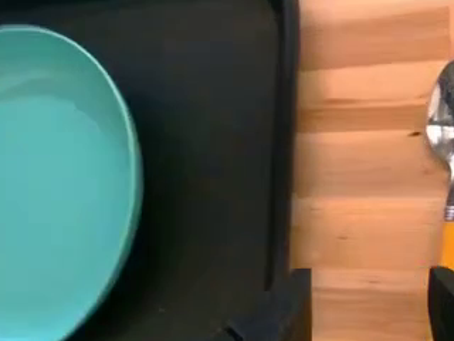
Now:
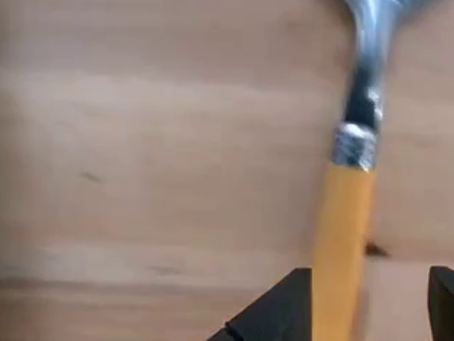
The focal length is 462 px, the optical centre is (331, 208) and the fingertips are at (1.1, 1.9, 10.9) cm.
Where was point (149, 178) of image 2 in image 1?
[367, 236]
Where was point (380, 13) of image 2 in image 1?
out of view
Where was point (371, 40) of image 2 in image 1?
out of view
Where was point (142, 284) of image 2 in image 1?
[361, 289]
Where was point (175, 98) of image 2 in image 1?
[378, 203]
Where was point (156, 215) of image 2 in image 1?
[369, 254]
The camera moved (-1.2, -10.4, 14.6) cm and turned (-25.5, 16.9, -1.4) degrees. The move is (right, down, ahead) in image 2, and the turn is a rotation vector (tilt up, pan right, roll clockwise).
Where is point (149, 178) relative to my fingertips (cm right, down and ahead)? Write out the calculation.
Same point in image 1: (367, 236)
Lens distortion: small
Without the rotation = (367, 236) rotated by (25.5, -16.9, 1.4) degrees = (226, 17)
Shift in y = 17 − 178 = -161 px
Pixels from centre = 17 − 208 = -191 px
Depth = (focal length × move down − pixels from centre × move ahead) ÷ shift = (462 × (-10.4) − (-191) × 14.6) ÷ (-161) = (-4804.8 − (-2788.6)) ÷ (-161) = -2016.2 ÷ (-161) = 12.5 cm
Right of the camera = (x − centre x) × depth ÷ focal length = (149 − 331) × 12.5 ÷ 462 = -4.9 cm
Down from the camera = (y − centre y) × depth ÷ focal length = (178 − 208) × 12.5 ÷ 462 = -0.8 cm
From the fingertips = (right, down, depth) − fingertips = (-4.9, -0.8, 12.5) − (1.1, 1.9, 10.9) = (-6.0, -2.7, 1.6) cm
Would the fingertips close on that exact spot? no
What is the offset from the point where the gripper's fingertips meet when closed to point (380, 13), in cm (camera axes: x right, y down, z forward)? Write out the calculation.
Same point in image 1: out of view, so can't triangulate
Estimated depth ≈ 11.2 cm
Right of the camera = (x − centre x) × depth ÷ focal length = (380 − 331) × 11.2 ÷ 462 = 1.2 cm
Down from the camera = (y − centre y) × depth ÷ focal length = (13 − 208) × 11.2 ÷ 462 = -4.7 cm
From the fingertips = (right, down, depth) − fingertips = (1.2, -4.7, 11.2) − (1.1, 1.9, 10.9) = (0.1, -6.6, 0.3) cm
Would the fingertips close on that exact spot? no
